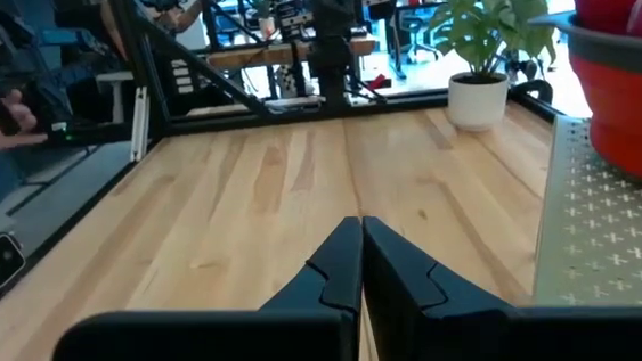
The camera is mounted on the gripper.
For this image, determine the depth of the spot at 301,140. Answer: 0.679m or so.
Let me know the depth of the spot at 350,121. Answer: I'd estimate 0.738m.
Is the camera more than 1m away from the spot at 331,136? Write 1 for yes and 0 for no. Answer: 0
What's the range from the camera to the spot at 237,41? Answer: That's 1.875m.
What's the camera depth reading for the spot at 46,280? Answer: 0.403m, roughly.
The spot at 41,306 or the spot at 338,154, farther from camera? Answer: The spot at 338,154 is deeper.
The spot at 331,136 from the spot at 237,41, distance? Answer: ~1.417m
